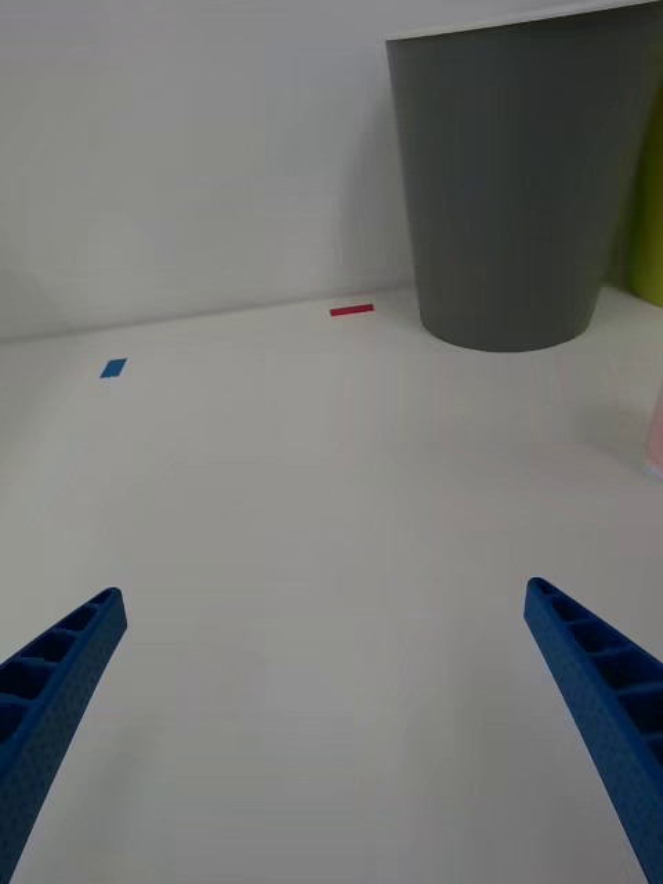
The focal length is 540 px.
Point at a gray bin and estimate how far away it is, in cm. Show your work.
Pixel: (517, 178)
Edges: (524, 22), (563, 342)
Size in the image = √((563 - 524)² + (342 - 22)²) = 322 px
Actual size ≈ 23.3 cm
Distance = focal length × actual size / size in the image = 540 × 23.3 / 322 = 39.1 cm
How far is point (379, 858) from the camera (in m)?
0.178
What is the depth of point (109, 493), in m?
0.367
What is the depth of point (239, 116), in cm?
49.5
